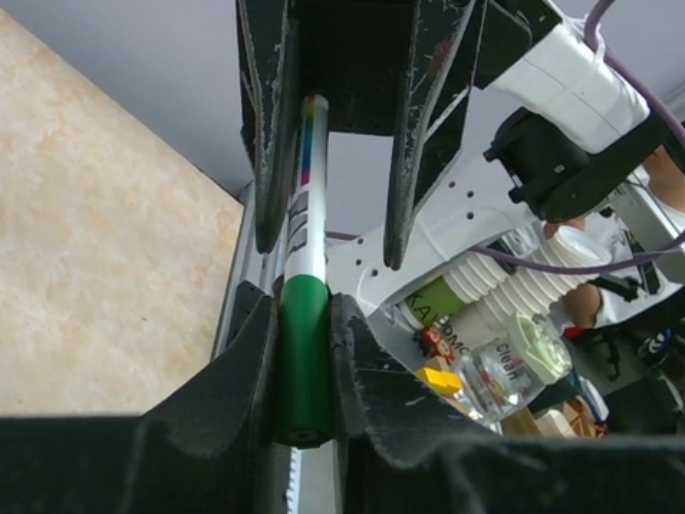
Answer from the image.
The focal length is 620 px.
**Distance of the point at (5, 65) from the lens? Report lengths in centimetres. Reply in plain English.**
Somewhere near 64.0 centimeters.

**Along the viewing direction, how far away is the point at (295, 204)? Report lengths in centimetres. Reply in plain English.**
17.0 centimeters from the camera.

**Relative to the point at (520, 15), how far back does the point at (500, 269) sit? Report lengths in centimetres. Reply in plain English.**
It's 68.4 centimeters deeper.

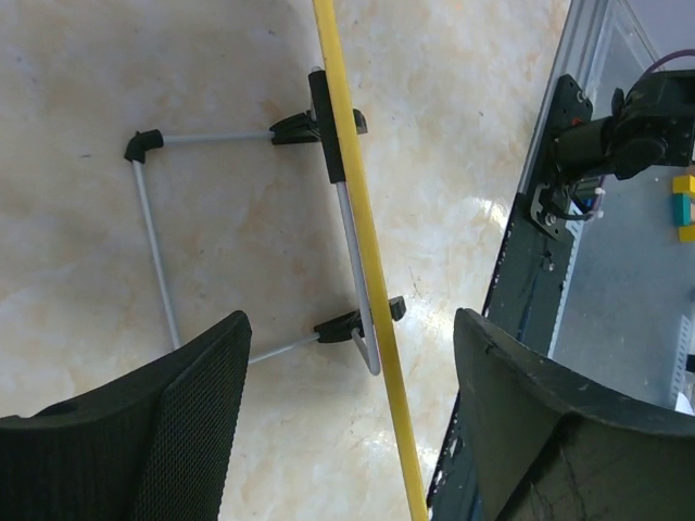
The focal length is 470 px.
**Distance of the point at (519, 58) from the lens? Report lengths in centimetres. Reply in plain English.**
Somewhere near 51.7 centimeters.

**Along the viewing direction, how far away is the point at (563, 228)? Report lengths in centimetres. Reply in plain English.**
54.6 centimeters from the camera.

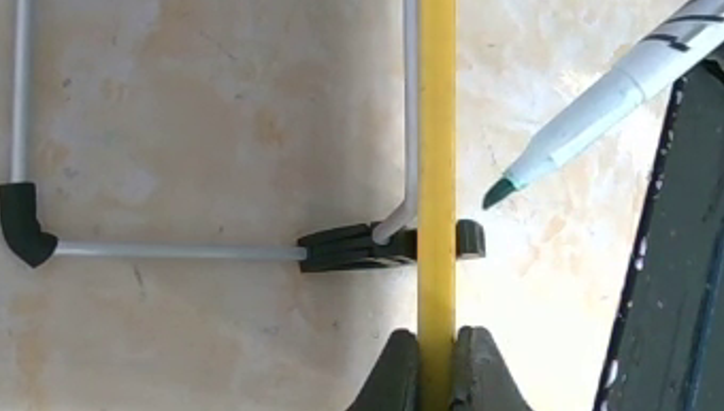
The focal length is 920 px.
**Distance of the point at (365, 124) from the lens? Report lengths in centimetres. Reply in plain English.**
Somewhere near 36.6 centimeters.

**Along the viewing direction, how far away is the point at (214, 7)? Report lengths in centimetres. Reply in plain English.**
33.1 centimeters from the camera.

